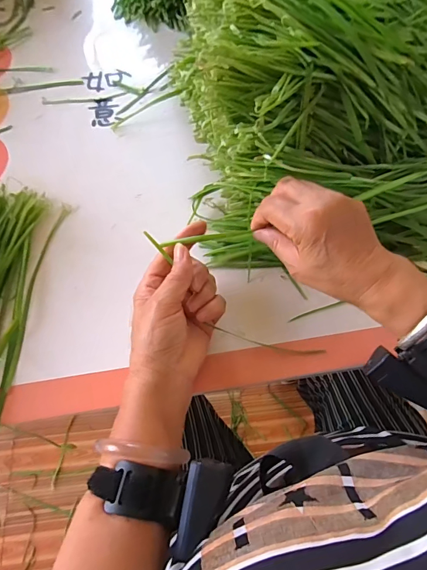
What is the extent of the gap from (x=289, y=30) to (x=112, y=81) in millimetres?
279

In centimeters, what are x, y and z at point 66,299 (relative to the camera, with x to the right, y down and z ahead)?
(-15.1, 1.8, 42.1)

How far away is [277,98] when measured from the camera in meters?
0.36

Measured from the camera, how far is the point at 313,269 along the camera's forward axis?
0.32 meters

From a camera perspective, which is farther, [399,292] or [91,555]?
[399,292]

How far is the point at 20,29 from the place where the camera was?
2.056ft

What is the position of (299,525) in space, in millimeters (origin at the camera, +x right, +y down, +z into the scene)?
(48, 134, 204)

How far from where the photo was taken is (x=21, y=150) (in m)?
0.50

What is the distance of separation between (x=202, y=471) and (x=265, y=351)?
128 millimetres

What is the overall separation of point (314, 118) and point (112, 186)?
244 mm

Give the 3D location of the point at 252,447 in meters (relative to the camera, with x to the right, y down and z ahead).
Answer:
(0.103, 0.420, 0.967)

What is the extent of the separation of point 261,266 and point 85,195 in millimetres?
224

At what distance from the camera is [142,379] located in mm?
310

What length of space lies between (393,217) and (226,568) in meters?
0.35

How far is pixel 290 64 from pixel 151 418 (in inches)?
13.15

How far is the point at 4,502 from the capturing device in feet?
3.09

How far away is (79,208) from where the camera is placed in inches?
18.43

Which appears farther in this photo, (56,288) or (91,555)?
(56,288)

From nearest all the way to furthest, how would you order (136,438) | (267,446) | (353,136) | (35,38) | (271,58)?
(136,438) < (271,58) < (353,136) < (35,38) < (267,446)

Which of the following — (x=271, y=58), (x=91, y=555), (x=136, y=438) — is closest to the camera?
(x=91, y=555)

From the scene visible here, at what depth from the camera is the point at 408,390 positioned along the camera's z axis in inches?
12.72

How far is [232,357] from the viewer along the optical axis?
36.6cm

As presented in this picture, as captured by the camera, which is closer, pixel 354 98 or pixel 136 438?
pixel 136 438
